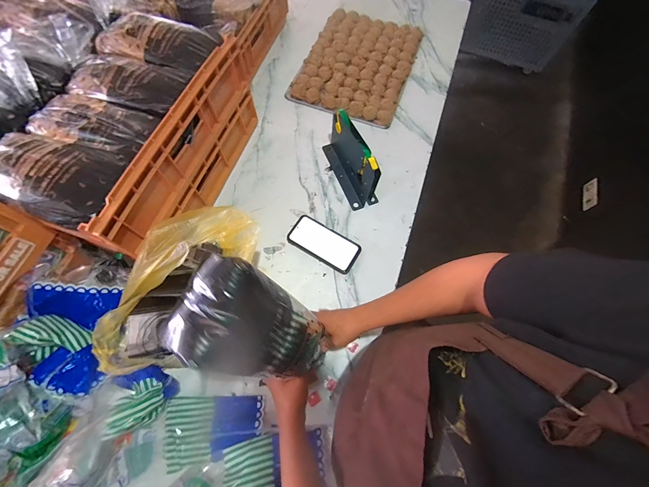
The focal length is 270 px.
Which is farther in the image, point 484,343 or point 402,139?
point 402,139

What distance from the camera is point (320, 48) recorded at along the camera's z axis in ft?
2.933

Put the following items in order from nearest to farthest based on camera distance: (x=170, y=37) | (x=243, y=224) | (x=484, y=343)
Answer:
1. (x=484, y=343)
2. (x=243, y=224)
3. (x=170, y=37)

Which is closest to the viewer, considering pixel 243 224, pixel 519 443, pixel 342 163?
pixel 519 443

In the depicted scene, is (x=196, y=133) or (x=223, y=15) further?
(x=223, y=15)

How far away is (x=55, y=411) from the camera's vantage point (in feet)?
1.597

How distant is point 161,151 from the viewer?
1.567 feet

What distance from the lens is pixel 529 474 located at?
17.1cm

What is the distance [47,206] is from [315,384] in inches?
21.08

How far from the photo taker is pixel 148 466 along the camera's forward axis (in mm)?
498

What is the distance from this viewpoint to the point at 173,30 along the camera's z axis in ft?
1.806

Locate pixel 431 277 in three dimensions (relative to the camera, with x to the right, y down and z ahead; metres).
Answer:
(0.164, 0.052, 0.419)

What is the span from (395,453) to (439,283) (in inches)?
9.46

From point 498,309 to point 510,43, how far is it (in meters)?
2.028

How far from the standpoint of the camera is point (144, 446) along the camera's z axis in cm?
50.0

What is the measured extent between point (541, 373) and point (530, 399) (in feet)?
0.068

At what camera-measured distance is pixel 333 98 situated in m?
0.821

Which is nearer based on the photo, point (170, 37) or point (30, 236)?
point (30, 236)

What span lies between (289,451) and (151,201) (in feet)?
1.539

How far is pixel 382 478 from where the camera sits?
8.91 inches

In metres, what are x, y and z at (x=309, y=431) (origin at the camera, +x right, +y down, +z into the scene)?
(-0.027, 0.349, 0.506)

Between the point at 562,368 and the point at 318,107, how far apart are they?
816 mm

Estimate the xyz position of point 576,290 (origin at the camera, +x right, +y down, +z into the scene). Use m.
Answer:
(0.245, 0.046, 0.265)
